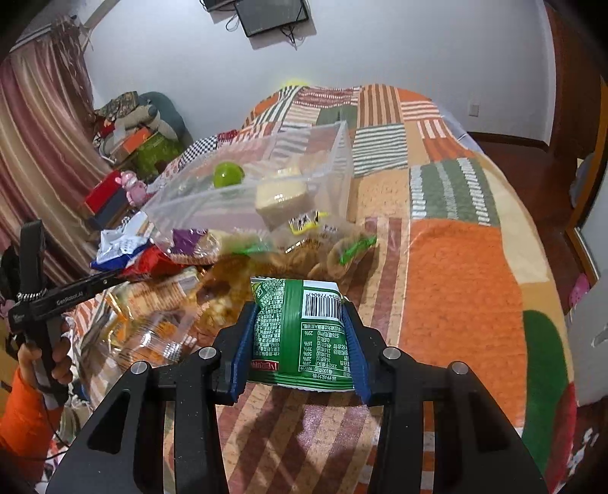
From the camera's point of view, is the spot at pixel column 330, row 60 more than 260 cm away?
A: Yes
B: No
B
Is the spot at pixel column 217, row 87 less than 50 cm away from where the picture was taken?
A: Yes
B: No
B
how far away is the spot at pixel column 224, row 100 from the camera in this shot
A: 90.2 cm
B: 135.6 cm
B
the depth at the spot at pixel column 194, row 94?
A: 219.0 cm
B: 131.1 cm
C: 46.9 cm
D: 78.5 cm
B
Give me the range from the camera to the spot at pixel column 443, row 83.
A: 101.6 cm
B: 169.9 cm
A
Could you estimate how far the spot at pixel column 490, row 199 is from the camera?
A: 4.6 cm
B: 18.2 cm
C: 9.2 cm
B
